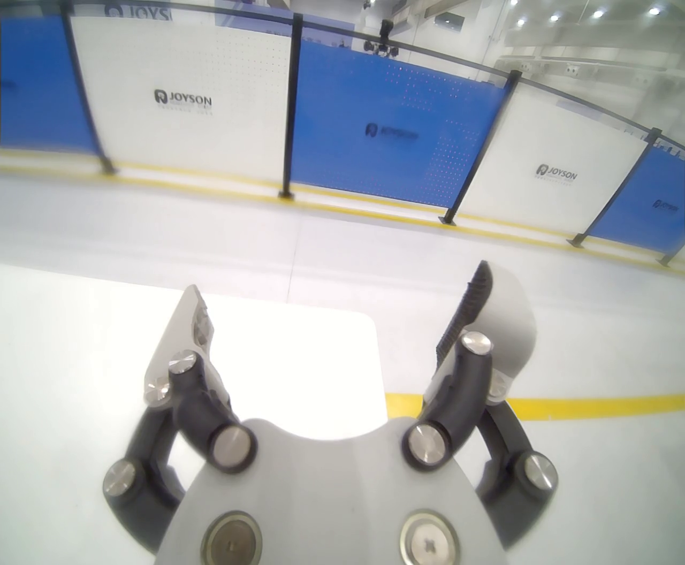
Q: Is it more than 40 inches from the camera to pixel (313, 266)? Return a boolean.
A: True
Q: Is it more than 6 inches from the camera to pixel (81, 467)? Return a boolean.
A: True
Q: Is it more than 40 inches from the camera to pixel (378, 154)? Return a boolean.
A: True
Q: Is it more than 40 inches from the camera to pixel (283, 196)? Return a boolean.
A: True
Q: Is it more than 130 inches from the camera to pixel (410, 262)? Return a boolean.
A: False
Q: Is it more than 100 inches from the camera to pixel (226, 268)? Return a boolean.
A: False
